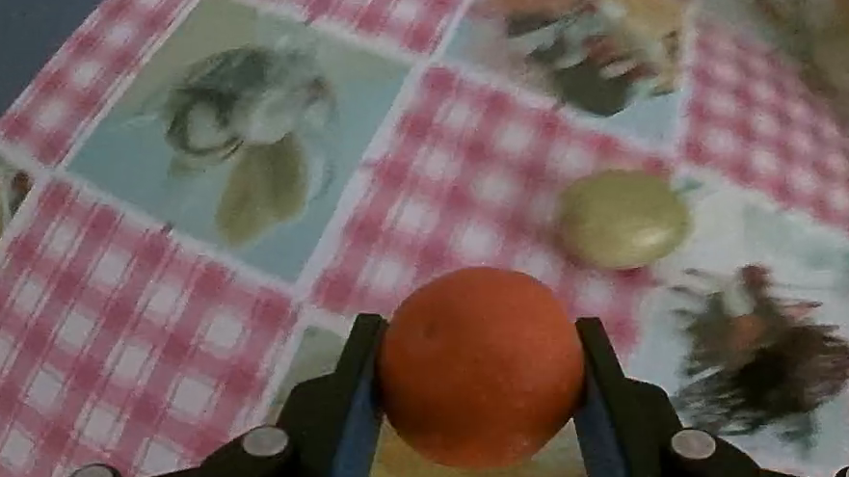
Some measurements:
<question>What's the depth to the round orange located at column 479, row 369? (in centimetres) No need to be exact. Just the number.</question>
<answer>9</answer>
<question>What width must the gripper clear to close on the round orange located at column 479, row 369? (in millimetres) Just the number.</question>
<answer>35</answer>
